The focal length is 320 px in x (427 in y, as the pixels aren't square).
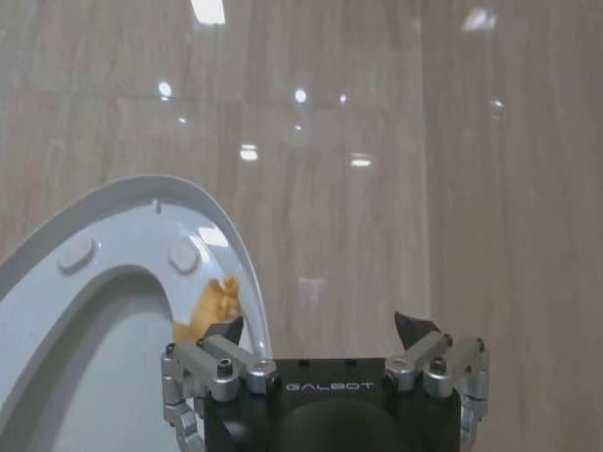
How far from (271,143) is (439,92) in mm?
398

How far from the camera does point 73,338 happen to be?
1.207ft

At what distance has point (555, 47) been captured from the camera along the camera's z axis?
393 mm

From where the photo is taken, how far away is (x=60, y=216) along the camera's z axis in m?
0.419

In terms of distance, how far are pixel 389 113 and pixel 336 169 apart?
0.535 ft

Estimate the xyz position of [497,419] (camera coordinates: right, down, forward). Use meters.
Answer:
(0.298, 0.220, 0.469)

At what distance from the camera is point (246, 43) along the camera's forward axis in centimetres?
75.1

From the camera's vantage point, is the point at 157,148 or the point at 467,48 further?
the point at 157,148

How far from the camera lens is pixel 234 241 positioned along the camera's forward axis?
0.400m

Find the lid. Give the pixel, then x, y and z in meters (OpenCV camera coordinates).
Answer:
[110,213], at (-0.255, -0.012, 0.427)

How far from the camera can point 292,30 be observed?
76.1 cm

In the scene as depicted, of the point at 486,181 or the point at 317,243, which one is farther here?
the point at 317,243

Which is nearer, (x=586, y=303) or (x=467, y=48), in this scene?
(x=586, y=303)

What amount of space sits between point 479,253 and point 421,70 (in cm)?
37.7

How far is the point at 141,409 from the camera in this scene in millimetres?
365

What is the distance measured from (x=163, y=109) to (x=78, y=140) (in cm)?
19.1

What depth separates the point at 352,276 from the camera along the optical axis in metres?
0.642

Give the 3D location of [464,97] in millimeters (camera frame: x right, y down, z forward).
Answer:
(325, -192, 623)
